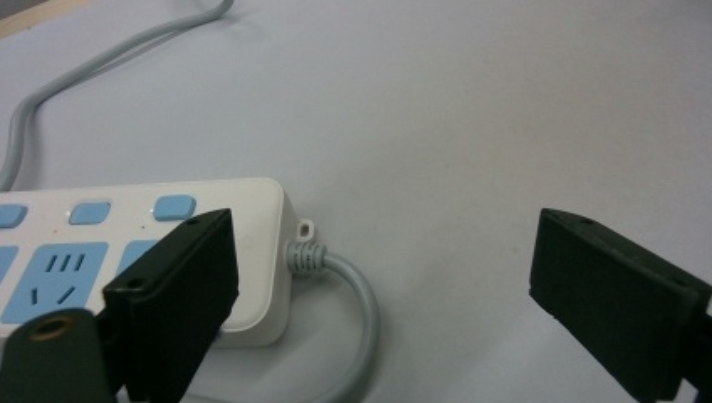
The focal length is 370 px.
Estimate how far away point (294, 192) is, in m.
0.20
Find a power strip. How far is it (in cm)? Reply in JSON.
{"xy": [78, 232], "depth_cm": 16.3}
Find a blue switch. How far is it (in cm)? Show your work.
Pixel: (173, 207)
Endpoints: (153, 208), (193, 208)
Size in the image = 193 - 153 = 40 px
Physical size ≈ 1.9 cm
Distance from the camera = focal length × physical size / size in the image = 370 × 1.9 / 40 = 17.6 cm
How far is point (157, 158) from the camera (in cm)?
22.4
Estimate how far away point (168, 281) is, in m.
0.07
